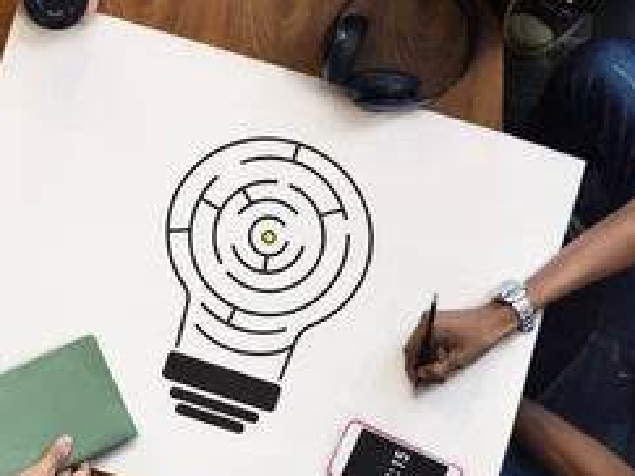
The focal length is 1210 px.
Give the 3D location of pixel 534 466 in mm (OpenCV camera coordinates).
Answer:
(302, 317, 1692)

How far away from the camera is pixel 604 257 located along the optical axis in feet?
4.87

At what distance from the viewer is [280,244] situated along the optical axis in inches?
56.4

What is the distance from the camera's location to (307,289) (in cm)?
144

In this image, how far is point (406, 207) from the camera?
4.71 feet

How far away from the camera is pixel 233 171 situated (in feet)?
4.75

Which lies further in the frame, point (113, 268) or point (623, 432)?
point (623, 432)

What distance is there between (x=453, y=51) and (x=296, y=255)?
1.00 ft

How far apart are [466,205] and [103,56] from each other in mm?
473

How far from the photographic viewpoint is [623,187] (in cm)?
168

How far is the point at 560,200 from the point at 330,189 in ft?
0.91

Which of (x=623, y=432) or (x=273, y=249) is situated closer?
(x=273, y=249)

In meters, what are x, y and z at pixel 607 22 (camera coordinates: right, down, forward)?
(0.49, -0.37, 2.03)

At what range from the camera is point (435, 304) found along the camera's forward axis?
1.40 m

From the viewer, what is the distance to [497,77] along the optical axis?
142 centimetres

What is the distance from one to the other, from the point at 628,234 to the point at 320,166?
40cm

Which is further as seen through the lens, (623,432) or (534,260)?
(623,432)

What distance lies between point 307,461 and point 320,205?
30 centimetres

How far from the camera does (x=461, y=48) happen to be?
1420mm

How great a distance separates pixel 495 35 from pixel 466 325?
13.5 inches

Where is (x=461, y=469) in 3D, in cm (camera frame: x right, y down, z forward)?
(17, 27, 140)
